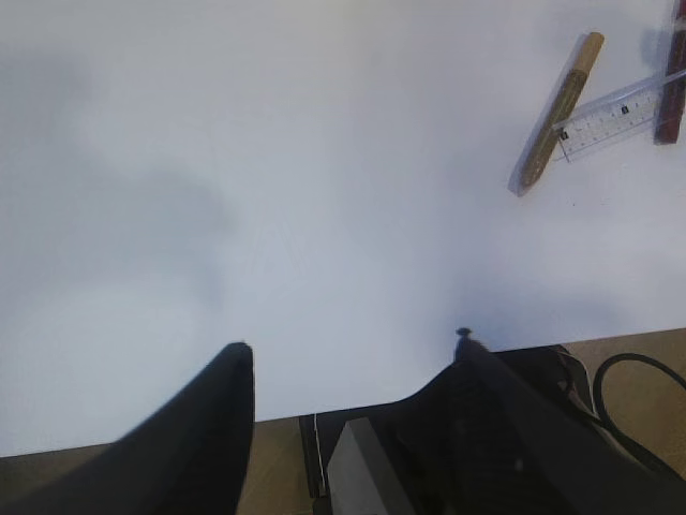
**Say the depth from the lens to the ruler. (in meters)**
Approx. 0.391 m

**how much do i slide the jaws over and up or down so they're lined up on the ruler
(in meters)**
Right 0.203 m / up 0.019 m

